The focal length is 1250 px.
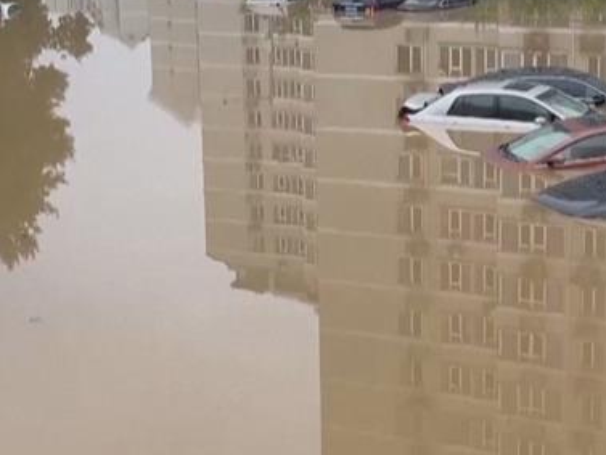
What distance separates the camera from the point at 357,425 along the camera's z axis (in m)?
11.5

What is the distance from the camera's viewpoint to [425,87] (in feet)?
92.4

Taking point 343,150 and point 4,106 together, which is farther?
point 4,106

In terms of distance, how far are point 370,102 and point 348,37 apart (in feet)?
35.4

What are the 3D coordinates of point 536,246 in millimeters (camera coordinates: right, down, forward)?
(3035, 247, 16291)

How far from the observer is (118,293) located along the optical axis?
15108mm

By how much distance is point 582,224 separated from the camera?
17.0 m

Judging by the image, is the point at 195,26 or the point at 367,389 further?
the point at 195,26

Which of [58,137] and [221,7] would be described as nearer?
[58,137]

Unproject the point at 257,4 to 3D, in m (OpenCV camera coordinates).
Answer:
(-1.68, -8.33, 46.20)

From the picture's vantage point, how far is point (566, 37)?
35.7 meters

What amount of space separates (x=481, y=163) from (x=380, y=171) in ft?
5.51

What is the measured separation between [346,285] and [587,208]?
405 centimetres

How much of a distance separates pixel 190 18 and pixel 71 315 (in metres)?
30.8

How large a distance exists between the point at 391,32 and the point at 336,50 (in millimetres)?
3835

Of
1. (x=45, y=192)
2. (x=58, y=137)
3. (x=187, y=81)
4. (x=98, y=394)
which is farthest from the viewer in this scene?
(x=187, y=81)

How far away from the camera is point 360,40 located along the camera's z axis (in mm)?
36415

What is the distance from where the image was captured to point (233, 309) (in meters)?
14.6

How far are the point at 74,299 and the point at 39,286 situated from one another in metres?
0.77

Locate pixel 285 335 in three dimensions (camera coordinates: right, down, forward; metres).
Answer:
(-0.19, 1.18, 13.77)

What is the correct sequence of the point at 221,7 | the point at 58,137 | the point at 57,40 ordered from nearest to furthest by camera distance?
the point at 58,137 < the point at 57,40 < the point at 221,7

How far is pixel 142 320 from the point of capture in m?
14.2

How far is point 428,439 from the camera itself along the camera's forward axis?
37.1 feet
